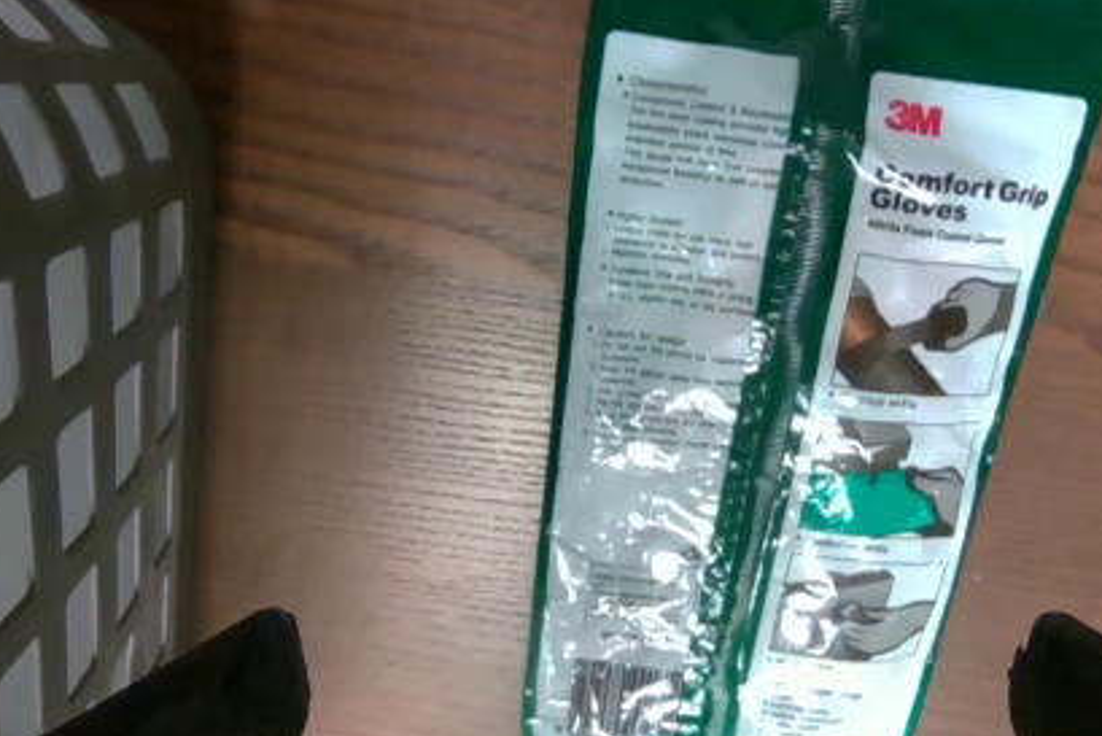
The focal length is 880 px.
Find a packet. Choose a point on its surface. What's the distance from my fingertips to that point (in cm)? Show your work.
Where the fingertips would meet: at (640, 662), depth ≈ 9.5 cm
Packet: at (858, 31), depth ≈ 22.5 cm
Forward = object depth - fingertip depth = 22.5 - 9.5 = 13.0 cm
Right of the fingertips ≈ 5.5 cm
Down from the fingertips ≈ -11.6 cm
Total distance = sqrt(forward^2 + right^2 + down^2) = sqrt(13.0^2 + 5.5^2 + (-11.6)^2) = 18.3 cm
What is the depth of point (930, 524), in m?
0.269
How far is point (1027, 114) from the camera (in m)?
0.232
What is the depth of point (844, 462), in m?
0.259
